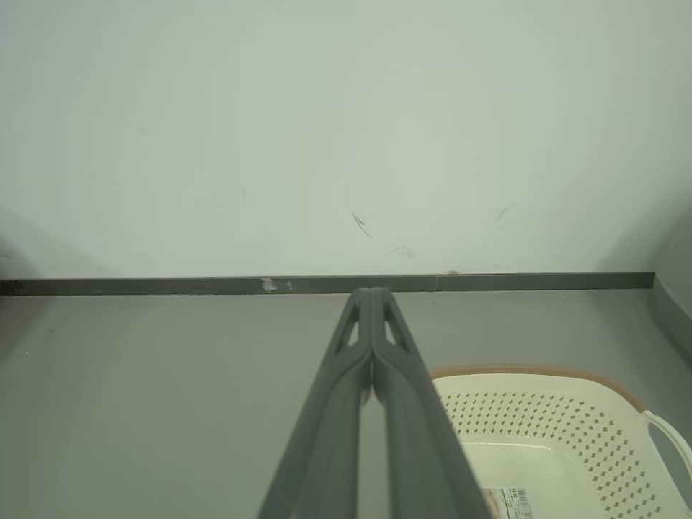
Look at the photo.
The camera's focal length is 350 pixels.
Could you check which is nearer to the camera, the spot at pixel (245,439) or the spot at pixel (525,245)? -> the spot at pixel (245,439)
Distance of the spot at pixel (489,382) from camera < 70 cm? -> yes
If I'm looking through this camera, how far away is the spot at pixel (117,118)? -> 55.3 cm
the camera and the spot at pixel (522,117) less than 100 cm apart? -> yes
What's the distance from my viewpoint to the spot at pixel (212,189)? -> 62.6 cm
Looking at this photo, what's the depth of the spot at pixel (259,86)? -> 50.6 cm
How far are the spot at pixel (489,382) and the spot at pixel (259,86) from each other? -> 50.8 cm
